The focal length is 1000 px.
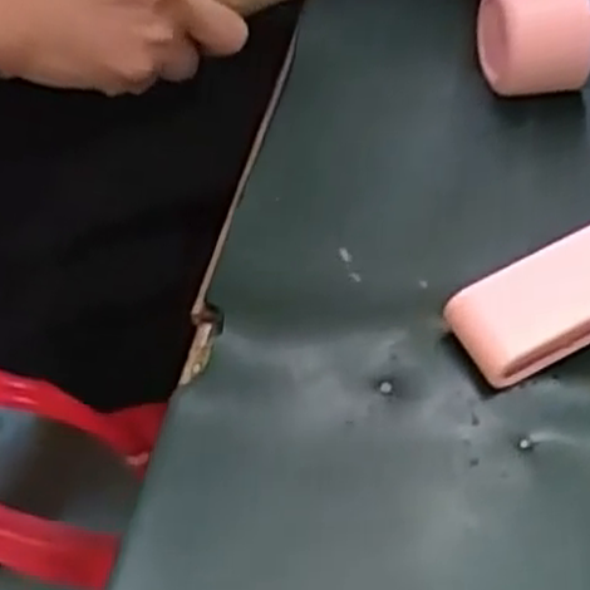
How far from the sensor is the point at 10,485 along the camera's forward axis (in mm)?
1207

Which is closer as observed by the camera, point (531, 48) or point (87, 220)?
point (531, 48)

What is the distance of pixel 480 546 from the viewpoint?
0.37m

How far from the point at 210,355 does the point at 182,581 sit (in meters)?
0.10

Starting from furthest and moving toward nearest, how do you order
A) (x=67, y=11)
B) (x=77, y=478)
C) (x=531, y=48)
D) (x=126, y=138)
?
(x=77, y=478)
(x=126, y=138)
(x=531, y=48)
(x=67, y=11)

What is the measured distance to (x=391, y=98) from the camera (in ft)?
1.69

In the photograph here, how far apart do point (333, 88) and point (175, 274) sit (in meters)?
0.20

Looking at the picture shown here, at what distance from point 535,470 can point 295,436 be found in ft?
0.31

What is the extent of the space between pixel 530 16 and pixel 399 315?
0.16 m

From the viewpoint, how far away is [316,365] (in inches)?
16.38

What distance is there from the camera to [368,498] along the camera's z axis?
14.91 inches

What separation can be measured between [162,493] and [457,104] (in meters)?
0.26

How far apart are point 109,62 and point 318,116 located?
0.411 ft

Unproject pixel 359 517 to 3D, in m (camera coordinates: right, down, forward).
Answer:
(0.024, 0.083, 0.374)

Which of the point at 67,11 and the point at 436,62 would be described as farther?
the point at 436,62

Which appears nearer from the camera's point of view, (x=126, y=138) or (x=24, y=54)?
(x=24, y=54)

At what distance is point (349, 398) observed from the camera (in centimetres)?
40.3

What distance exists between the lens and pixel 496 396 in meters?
0.41

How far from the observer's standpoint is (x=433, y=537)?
0.37 m

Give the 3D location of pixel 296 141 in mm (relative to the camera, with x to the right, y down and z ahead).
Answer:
(1, -81, 522)

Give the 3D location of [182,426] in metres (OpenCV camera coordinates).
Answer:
(-0.043, 0.050, 0.387)

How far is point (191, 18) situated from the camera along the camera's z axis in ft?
1.43

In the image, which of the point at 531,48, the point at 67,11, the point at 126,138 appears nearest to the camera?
the point at 67,11
